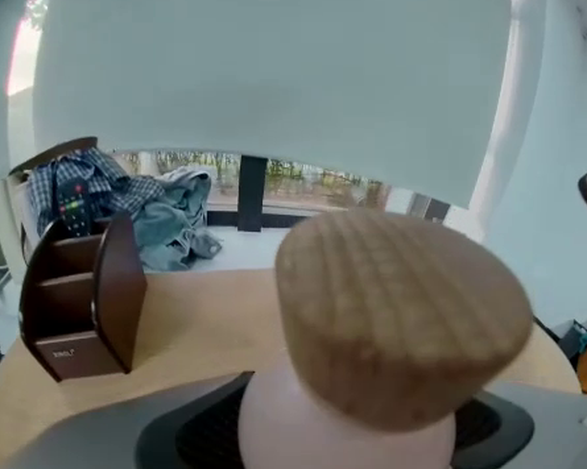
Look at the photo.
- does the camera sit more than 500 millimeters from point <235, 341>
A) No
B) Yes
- A
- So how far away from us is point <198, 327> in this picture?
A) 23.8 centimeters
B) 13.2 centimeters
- A
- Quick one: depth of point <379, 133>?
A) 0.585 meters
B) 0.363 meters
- A
